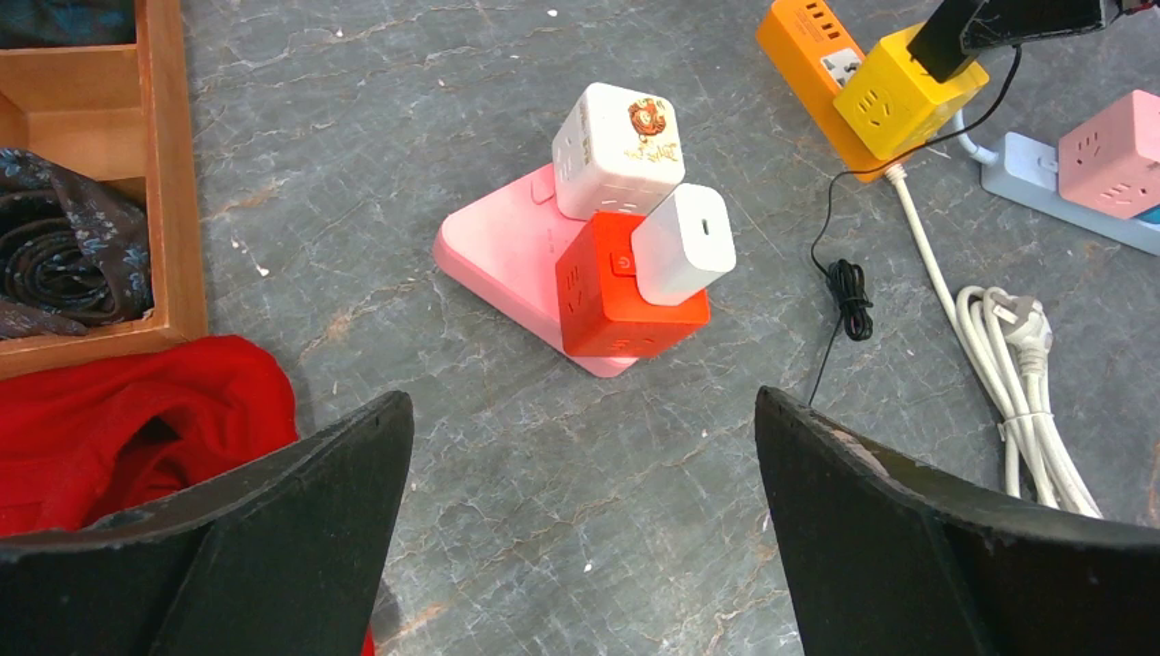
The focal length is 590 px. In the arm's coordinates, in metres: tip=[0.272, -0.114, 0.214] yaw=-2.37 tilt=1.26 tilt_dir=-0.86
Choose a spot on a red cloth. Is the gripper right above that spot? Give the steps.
Red cloth: at (130, 427)
Where the gripper would land: (525, 492)
Error right in the picture ≈ -0.167 m
Error up in the picture ≈ 0.015 m
Picture right, in the arm's axes = (cos(yaw), sin(yaw)) = (cos(-2.37), sin(-2.37)) = (-0.717, -0.697)
Picture up, in the arm's axes = (-sin(yaw), cos(yaw)) = (0.697, -0.717)
Move = error right * picture right + error up * picture up = -0.167 * (-0.717, -0.697) + 0.015 * (0.697, -0.717) = (0.130, 0.106) m
Target = tip + move = (0.272, -0.114) + (0.130, 0.106) = (0.402, -0.008) m
Length of the move = sqrt(0.130^2 + 0.106^2) = 0.168 m
Lined up (within 0.02 m)? 0.168 >= 0.02, so no
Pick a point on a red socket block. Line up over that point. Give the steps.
Red socket block: at (614, 327)
Where the gripper would land: (525, 492)
Error right in the picture ≈ 0.034 m
Error up in the picture ≈ 0.067 m
Picture right, in the arm's axes = (cos(yaw), sin(yaw)) = (cos(-2.37), sin(-2.37)) = (-0.717, -0.697)
Picture up, in the arm's axes = (-sin(yaw), cos(yaw)) = (0.697, -0.717)
Move = error right * picture right + error up * picture up = 0.034 * (-0.717, -0.697) + 0.067 * (0.697, -0.717) = (0.022, -0.072) m
Target = tip + move = (0.272, -0.114) + (0.022, -0.072) = (0.294, -0.186) m
Length of the move = sqrt(0.022^2 + (-0.072)^2) = 0.075 m
Lined up before moving (within 0.02 m)? 0.075 >= 0.02, so no
